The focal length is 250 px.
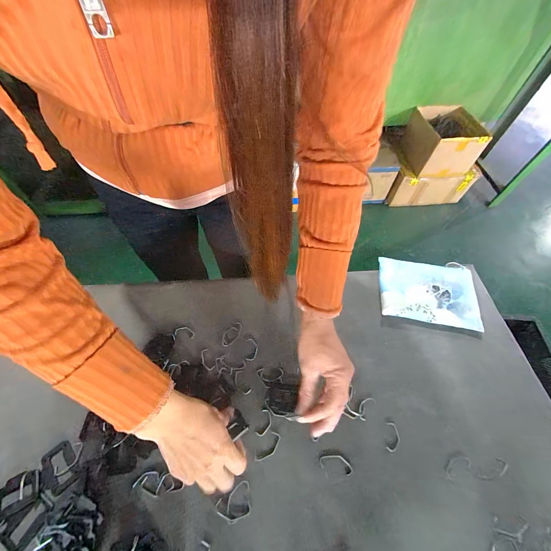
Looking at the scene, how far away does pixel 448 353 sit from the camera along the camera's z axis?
43.0cm

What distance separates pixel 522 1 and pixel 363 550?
5.791ft

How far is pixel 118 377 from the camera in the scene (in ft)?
0.75

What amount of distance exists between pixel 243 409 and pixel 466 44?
1.70 m

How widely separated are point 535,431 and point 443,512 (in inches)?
7.47

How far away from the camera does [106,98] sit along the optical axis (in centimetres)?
17.1

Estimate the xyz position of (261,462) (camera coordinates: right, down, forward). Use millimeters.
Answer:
(-18, 245, 332)

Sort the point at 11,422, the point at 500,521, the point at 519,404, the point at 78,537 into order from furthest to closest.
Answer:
the point at 519,404 → the point at 11,422 → the point at 500,521 → the point at 78,537

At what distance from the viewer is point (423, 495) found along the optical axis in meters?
0.32

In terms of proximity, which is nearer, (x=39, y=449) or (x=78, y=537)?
(x=78, y=537)

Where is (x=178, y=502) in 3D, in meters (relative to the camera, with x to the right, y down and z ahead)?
(-0.119, 0.278, 0.310)

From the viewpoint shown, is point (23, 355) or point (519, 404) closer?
point (23, 355)

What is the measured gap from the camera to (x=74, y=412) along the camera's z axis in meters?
0.35

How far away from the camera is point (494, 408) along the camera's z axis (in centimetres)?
38.1

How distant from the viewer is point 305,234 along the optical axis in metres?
0.31

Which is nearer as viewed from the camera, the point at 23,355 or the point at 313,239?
the point at 23,355

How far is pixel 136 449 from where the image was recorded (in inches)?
13.19

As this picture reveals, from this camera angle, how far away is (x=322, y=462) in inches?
13.18

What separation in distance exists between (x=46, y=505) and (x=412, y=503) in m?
0.44

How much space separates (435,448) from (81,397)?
431 mm

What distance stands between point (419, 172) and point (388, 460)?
1.34m

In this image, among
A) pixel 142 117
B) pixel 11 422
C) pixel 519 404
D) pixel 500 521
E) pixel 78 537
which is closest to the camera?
pixel 142 117

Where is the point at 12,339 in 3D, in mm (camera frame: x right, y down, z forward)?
(-198, 48, 191)
